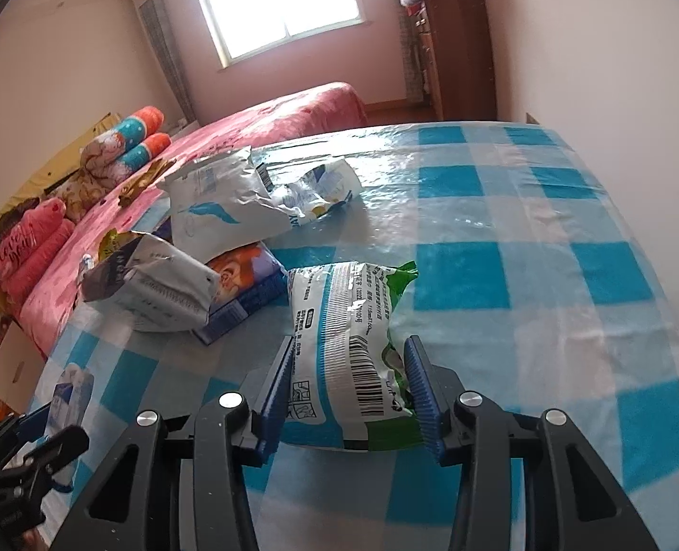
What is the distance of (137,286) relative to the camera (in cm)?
11.7

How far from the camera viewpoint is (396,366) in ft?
0.332

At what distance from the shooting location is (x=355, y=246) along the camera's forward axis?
20.8 cm

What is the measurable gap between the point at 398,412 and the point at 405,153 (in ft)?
0.897

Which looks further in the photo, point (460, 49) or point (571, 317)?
point (460, 49)

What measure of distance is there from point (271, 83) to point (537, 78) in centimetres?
241.3

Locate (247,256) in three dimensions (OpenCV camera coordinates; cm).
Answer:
(-6.1, -1.2, 18.8)

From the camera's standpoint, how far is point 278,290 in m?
0.188

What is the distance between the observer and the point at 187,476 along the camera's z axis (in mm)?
117

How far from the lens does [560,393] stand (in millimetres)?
102

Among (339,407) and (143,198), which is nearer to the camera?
(339,407)

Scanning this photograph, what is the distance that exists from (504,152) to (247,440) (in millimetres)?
324

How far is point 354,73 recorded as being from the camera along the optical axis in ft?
6.942

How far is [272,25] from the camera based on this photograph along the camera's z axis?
1.921 m

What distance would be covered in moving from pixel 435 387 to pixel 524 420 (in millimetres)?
31

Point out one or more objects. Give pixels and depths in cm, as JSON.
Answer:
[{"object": "large white bag", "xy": [229, 203], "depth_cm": 20.3}, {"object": "carton", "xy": [251, 290], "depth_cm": 17.6}, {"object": "small crumpled pouch", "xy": [324, 189], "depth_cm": 23.4}]

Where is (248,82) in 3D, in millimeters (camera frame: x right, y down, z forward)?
(-912, -1857, 2296)

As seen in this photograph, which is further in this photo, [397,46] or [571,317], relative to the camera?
[397,46]
